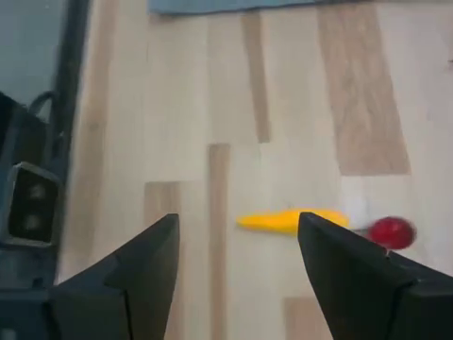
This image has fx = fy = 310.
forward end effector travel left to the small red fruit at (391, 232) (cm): 5.5
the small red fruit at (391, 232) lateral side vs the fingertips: right
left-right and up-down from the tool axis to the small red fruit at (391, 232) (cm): right by 9.3 / down by 3.8
